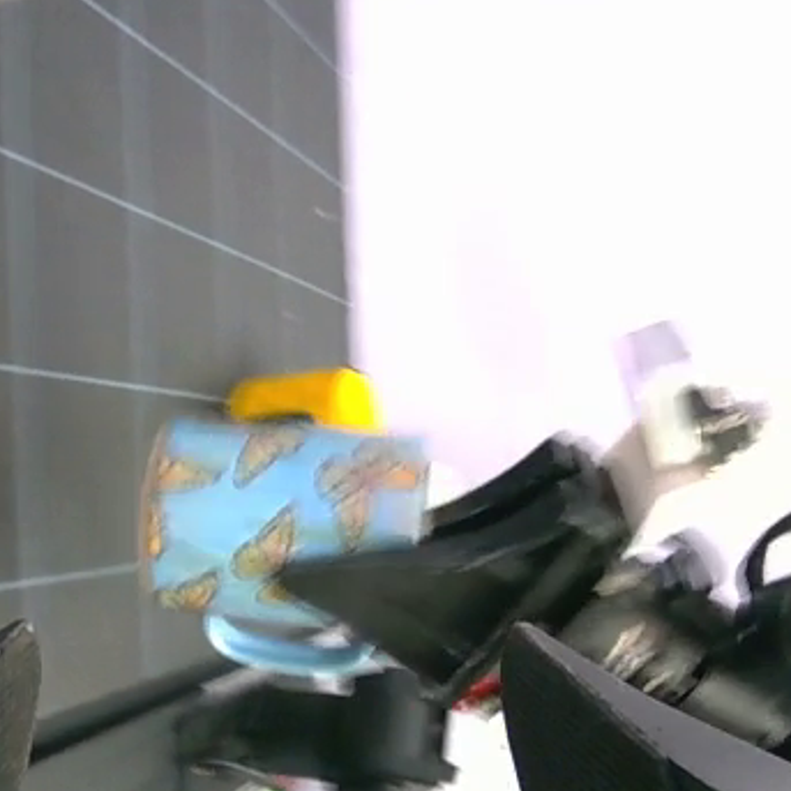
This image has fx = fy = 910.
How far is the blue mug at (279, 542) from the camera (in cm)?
38.8
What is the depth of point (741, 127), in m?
0.76
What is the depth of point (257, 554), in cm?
35.6
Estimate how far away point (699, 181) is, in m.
0.78
